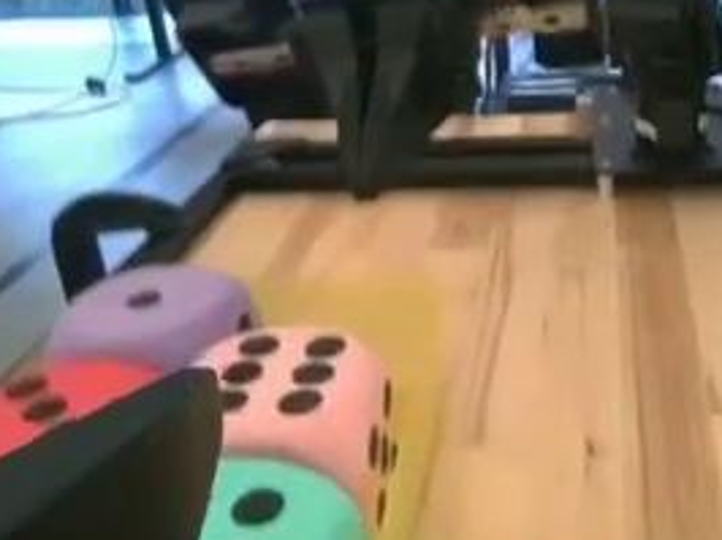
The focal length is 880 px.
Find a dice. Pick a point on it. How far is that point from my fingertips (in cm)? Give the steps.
Where the fingertips would meet: pixel (554, 401), depth: about 11.0 cm
Dice: pixel (150, 318), depth: about 40.2 cm
Forward = object depth - fingertip depth = 40.2 - 11.0 = 29.2 cm
Right of the fingertips: about -15.7 cm
Down from the fingertips: about 1.3 cm
Distance = sqrt(forward^2 + right^2 + down^2) = sqrt(29.2^2 + (-15.7)^2 + 1.3^2) = 33.2 cm
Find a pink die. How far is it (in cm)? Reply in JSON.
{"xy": [308, 397], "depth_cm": 33.5}
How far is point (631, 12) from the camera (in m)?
0.64
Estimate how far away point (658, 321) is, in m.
0.52
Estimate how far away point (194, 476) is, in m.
0.10
